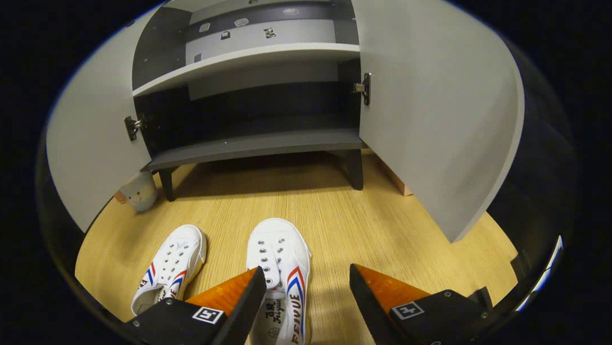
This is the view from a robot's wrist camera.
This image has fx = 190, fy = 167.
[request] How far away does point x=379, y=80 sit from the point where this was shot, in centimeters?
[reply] 22.7 centimeters
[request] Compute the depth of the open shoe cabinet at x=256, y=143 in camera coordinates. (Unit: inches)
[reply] 14.0 inches
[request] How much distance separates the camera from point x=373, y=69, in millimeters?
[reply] 231 millimeters
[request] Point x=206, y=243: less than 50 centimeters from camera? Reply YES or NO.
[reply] YES
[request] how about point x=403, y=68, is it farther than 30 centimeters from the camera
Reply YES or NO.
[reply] NO
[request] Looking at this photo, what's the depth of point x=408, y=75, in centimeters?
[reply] 16.1 centimeters
